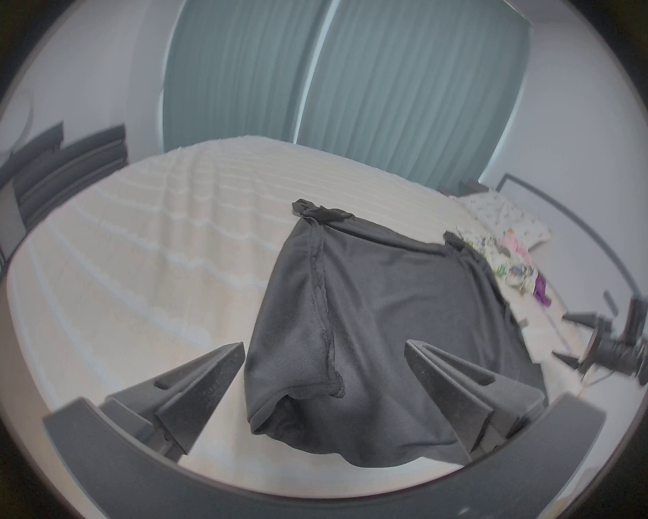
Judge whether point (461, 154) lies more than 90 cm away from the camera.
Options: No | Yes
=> Yes
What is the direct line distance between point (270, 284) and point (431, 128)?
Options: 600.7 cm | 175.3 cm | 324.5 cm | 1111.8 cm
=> 175.3 cm
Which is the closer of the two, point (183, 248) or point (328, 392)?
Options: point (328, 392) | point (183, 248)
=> point (328, 392)
